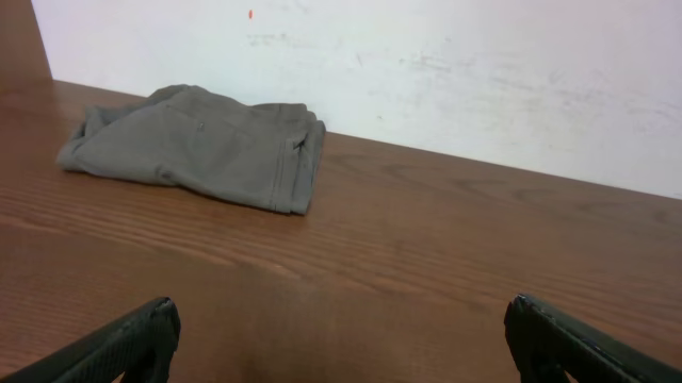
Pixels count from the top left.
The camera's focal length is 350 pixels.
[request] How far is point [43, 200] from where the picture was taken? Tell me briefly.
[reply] 34.3cm or so.
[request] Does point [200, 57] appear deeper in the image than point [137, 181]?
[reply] yes
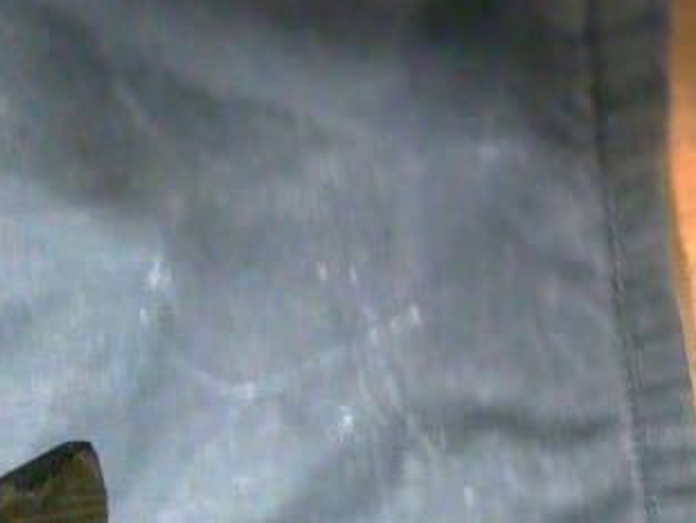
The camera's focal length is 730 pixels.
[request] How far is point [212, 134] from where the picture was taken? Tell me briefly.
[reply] 11.9cm or so.
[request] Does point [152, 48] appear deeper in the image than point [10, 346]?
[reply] no
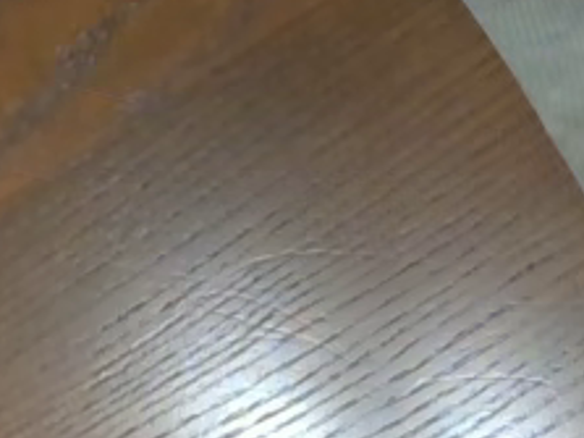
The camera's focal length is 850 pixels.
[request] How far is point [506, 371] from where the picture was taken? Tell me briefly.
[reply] 22.9cm or so.
